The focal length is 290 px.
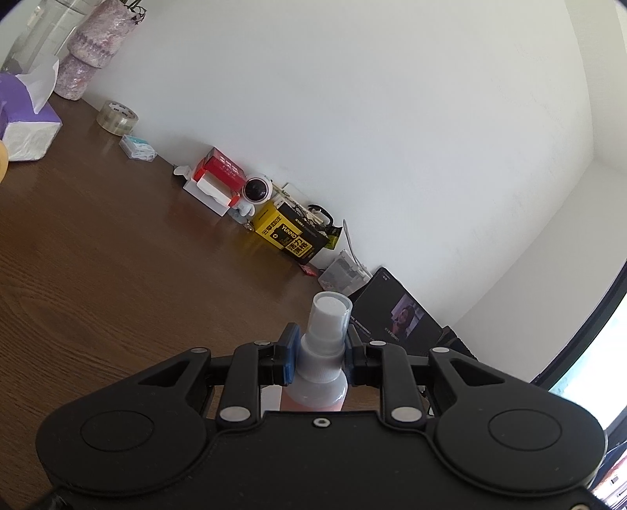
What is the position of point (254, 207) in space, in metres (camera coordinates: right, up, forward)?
(-0.166, 0.126, 0.704)

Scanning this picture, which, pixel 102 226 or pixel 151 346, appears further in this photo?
pixel 102 226

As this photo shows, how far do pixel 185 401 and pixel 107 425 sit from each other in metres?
0.02

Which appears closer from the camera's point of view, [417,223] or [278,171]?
[278,171]

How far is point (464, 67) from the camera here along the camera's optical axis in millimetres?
677

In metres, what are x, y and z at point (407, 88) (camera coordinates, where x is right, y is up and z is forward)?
(0.239, 0.469, 0.685)

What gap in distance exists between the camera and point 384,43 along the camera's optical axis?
594 mm

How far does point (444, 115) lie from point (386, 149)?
22.9 centimetres

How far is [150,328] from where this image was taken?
0.25 m

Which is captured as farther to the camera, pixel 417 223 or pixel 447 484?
pixel 417 223

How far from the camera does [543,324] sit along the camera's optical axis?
3.697 feet

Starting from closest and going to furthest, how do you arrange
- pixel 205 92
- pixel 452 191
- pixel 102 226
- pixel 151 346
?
pixel 151 346, pixel 102 226, pixel 205 92, pixel 452 191

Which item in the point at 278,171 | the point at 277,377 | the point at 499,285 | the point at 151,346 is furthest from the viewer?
the point at 499,285

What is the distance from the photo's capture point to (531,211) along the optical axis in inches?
45.18

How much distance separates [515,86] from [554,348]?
1197 mm

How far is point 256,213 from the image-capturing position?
2.432 ft

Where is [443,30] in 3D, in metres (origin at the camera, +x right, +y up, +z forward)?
(0.353, 0.655, 0.595)

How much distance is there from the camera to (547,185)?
1.09 metres

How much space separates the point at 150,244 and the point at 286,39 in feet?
1.78

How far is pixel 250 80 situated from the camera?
0.57 meters

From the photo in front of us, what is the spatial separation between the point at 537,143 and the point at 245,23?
118.0 cm

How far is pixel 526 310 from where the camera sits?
1.21 metres
